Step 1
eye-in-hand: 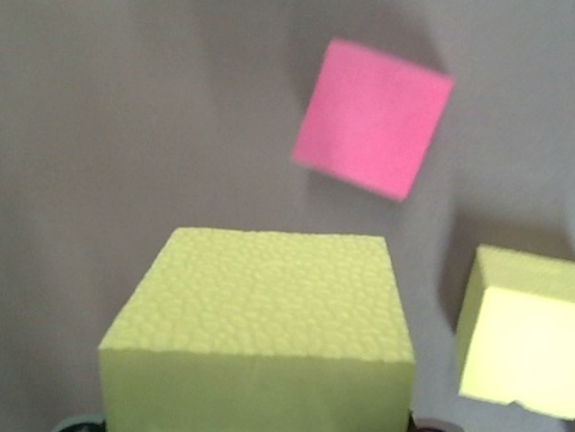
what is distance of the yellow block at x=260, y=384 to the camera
approximately 10.6 centimeters

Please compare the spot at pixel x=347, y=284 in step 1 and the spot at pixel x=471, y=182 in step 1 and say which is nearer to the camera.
the spot at pixel x=347, y=284 in step 1

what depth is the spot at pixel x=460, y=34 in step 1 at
approximately 28.5 centimeters

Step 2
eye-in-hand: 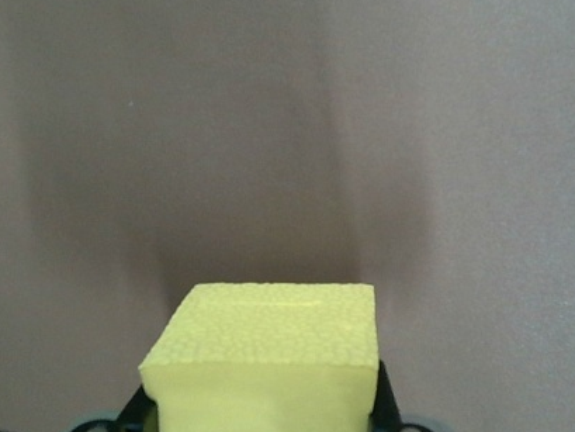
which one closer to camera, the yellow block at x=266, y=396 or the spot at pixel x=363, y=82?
the yellow block at x=266, y=396

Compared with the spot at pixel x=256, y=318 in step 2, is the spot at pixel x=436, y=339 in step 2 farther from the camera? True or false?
true

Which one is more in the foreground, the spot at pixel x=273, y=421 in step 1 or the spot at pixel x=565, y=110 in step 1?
the spot at pixel x=273, y=421 in step 1

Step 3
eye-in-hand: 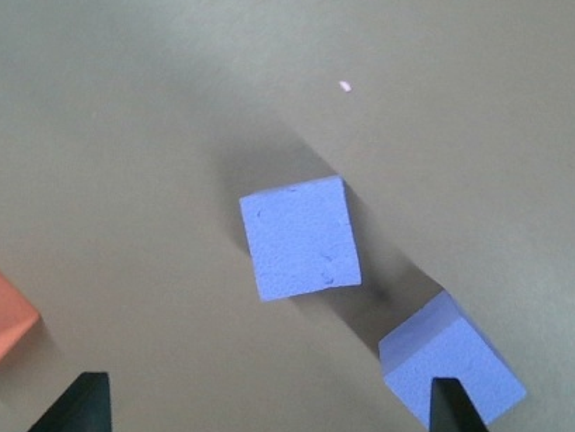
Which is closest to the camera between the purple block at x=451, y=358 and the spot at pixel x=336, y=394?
the purple block at x=451, y=358

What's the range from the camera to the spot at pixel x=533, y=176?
approximately 34.8 centimeters

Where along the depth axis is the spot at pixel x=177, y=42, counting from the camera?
approximately 36.2 centimeters

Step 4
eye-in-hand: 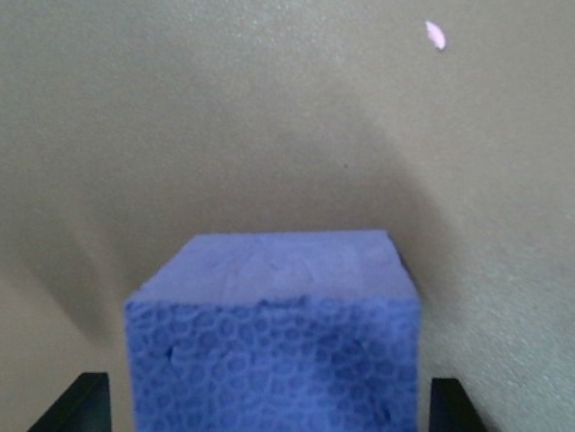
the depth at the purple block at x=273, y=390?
approximately 11.1 centimeters

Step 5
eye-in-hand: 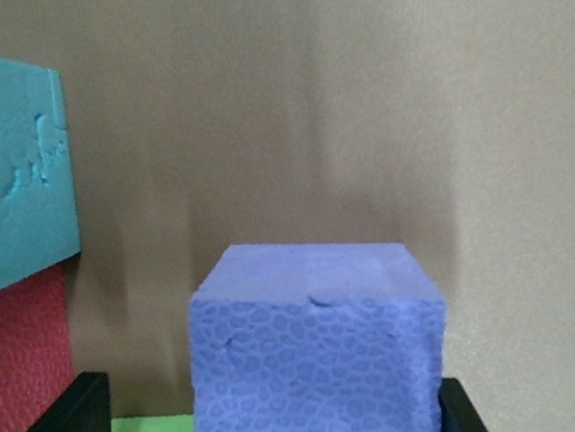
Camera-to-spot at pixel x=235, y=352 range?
approximately 12.8 centimeters

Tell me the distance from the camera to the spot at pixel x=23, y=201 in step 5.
approximately 15.5 centimeters

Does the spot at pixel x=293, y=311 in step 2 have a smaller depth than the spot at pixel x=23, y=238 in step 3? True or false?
true

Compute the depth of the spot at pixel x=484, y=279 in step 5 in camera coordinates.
approximately 18.0 centimeters

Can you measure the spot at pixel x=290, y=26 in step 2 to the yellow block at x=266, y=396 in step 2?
approximately 12.1 centimeters

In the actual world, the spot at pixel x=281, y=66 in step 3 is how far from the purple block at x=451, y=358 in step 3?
approximately 20.9 centimeters

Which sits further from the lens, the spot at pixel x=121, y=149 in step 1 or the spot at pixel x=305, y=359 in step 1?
the spot at pixel x=121, y=149 in step 1

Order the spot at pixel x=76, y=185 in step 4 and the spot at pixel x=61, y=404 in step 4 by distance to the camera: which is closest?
the spot at pixel x=61, y=404 in step 4

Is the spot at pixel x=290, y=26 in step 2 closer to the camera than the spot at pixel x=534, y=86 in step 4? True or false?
false

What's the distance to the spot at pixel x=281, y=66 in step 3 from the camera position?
approximately 35.7 centimeters

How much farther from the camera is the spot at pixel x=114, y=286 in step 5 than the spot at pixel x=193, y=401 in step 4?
7.7 centimeters

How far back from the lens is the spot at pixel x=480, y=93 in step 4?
approximately 15.4 centimeters

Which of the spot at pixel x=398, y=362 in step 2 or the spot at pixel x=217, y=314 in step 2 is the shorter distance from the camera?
the spot at pixel x=217, y=314 in step 2

